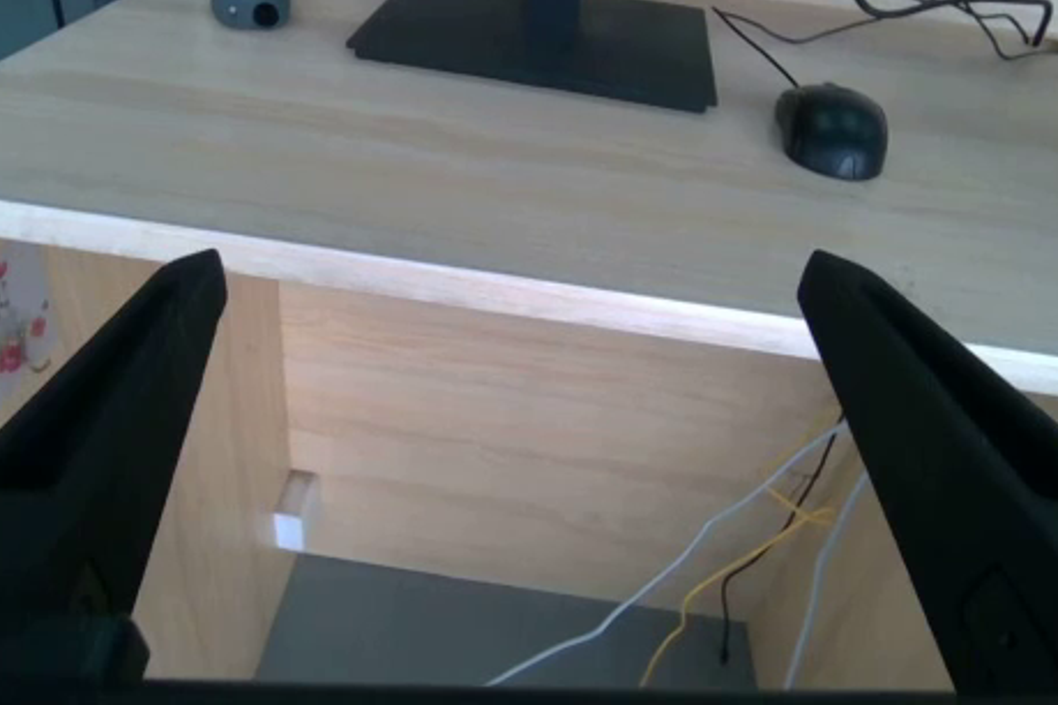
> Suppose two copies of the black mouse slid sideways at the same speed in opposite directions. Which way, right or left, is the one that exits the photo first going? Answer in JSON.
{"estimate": "right"}
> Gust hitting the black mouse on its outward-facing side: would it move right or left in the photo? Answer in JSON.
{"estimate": "left"}
